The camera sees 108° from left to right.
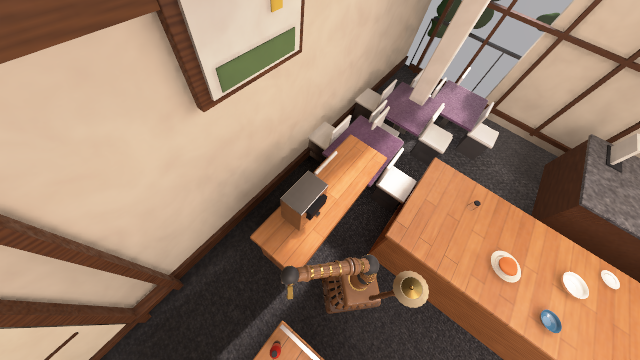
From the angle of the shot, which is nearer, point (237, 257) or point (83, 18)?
point (83, 18)

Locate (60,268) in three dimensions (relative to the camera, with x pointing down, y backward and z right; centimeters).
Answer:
(55.8, -148.7, -163.6)

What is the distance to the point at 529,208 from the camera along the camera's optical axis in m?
3.858

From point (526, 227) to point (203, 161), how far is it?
11.069 feet

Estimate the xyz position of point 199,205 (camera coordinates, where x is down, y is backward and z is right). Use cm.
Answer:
(24.9, -229.8, -117.5)

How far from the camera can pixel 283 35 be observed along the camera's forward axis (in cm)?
164.4

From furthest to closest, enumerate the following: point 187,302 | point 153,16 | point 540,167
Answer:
1. point 540,167
2. point 187,302
3. point 153,16

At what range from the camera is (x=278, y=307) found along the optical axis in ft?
8.961

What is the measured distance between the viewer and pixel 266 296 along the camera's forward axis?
2.774 meters

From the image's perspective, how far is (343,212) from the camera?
8.318 feet

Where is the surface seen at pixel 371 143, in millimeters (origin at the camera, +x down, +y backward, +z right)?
(-501, -3235, 707)

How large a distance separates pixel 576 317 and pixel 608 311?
1.237 feet

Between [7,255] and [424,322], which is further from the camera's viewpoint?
[424,322]

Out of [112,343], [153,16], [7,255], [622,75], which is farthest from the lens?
[622,75]

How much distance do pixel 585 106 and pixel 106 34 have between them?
599.5 centimetres

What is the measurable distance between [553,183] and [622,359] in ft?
8.276

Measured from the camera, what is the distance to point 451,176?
2829mm

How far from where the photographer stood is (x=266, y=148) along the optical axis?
8.859ft

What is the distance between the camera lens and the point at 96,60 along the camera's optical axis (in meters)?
1.033

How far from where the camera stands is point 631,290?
2.367 metres

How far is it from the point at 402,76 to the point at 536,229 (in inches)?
155.54

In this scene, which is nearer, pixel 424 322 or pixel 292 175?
pixel 424 322

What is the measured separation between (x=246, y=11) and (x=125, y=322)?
2.811 m
